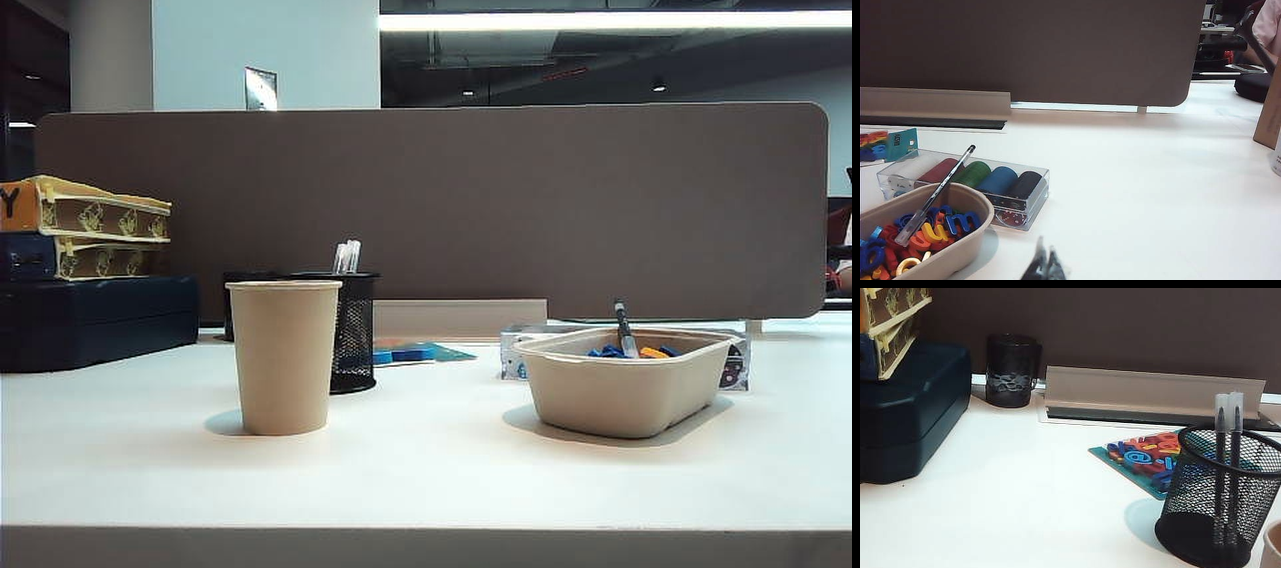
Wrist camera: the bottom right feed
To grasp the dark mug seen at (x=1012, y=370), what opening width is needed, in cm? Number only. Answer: 9.1
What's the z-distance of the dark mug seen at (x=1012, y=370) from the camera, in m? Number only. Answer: 0.627
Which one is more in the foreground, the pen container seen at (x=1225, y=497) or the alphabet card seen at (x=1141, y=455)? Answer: pen container
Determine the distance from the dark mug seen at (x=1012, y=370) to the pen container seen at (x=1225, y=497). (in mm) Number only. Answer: 385
